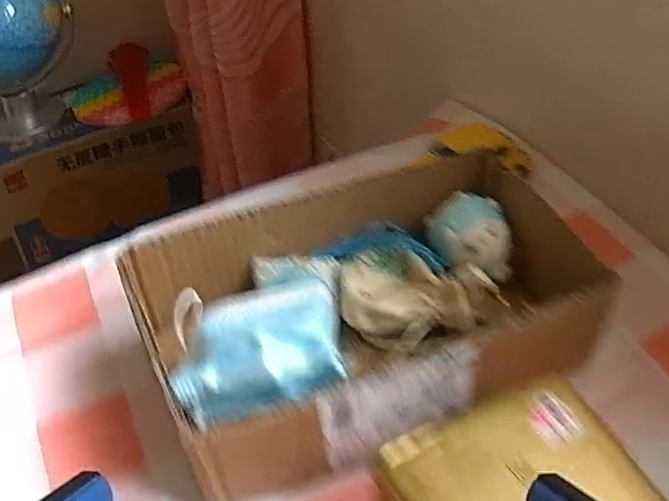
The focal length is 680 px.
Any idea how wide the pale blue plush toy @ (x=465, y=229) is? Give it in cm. Around 5 centimeters across.
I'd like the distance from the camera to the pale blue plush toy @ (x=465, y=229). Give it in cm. Estimated at 38 centimeters.
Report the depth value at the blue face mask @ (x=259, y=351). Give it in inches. Around 12 inches.
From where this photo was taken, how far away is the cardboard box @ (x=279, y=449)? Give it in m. About 0.29 meters.
